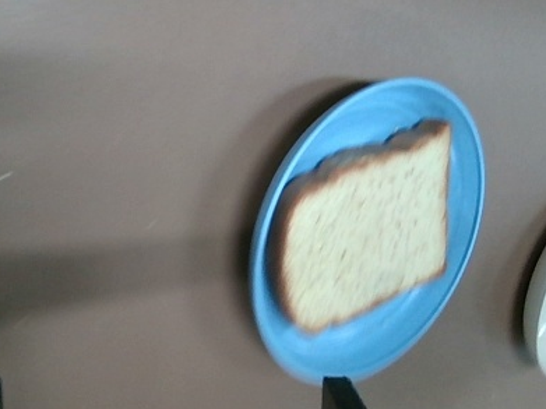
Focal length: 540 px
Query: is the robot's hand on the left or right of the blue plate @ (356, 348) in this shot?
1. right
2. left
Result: 2
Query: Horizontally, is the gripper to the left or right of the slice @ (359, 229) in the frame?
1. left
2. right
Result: 1
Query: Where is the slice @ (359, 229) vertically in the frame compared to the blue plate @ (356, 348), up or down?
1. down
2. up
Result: 2
